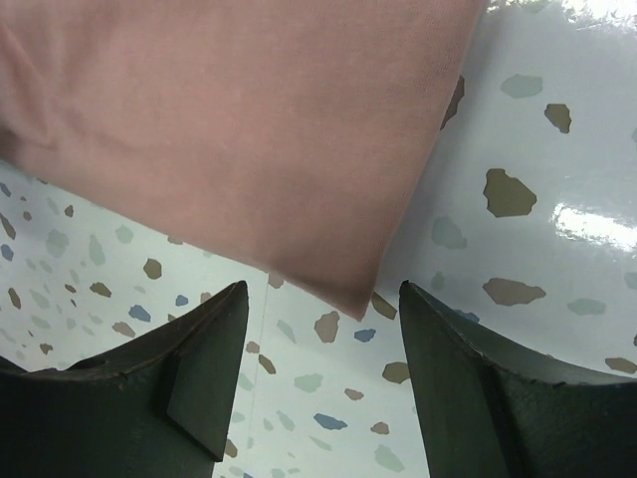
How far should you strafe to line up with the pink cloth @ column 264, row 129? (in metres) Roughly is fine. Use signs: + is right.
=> -0.02
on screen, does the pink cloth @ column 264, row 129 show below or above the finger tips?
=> above
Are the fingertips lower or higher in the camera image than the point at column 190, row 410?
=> higher
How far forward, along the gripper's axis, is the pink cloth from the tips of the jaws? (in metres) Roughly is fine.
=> 0.05
